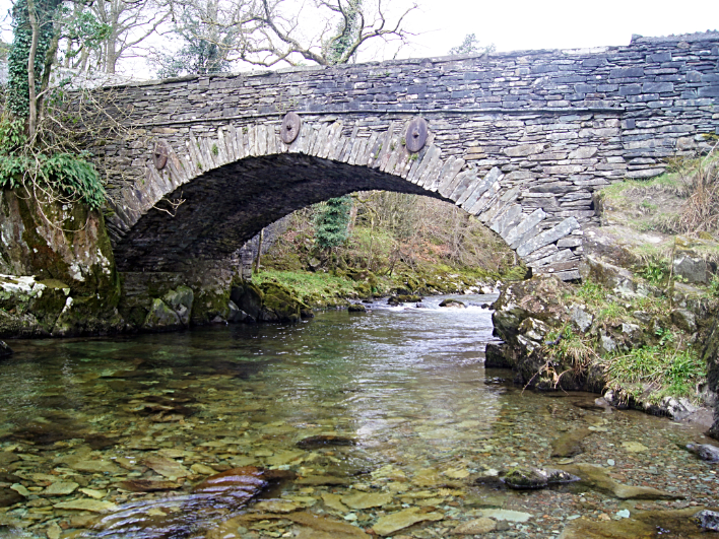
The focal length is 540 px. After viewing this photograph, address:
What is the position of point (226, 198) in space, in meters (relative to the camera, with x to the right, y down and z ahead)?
(-2.71, -1.45, 10.97)

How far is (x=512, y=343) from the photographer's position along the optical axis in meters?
6.81

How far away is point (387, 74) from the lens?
26.5 ft

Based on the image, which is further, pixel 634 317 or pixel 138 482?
pixel 634 317

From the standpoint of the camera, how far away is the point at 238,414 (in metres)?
4.98

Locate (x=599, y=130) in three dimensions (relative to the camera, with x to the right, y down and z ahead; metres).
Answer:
(3.27, -1.90, 7.46)

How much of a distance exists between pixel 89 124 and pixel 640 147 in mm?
9293

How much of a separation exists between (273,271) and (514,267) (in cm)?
1557

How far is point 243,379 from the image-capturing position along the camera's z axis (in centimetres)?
667

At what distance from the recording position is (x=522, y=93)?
7.63 meters

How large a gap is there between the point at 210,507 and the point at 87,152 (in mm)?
8278

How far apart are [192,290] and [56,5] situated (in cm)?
622

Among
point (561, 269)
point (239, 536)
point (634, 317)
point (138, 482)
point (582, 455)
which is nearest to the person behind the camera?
point (239, 536)

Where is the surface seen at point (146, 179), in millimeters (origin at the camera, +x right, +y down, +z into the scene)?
(-3856, -1637, 9691)

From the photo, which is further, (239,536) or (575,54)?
(575,54)

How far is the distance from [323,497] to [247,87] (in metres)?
7.47

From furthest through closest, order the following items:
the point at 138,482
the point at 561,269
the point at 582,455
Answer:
the point at 561,269
the point at 582,455
the point at 138,482

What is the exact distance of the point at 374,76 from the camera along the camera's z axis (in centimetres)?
815

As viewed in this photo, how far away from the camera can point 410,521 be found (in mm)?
2860

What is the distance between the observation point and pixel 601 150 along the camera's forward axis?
24.5 ft

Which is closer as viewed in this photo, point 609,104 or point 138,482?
point 138,482

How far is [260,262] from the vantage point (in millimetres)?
18893

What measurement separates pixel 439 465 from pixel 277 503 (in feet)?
3.92
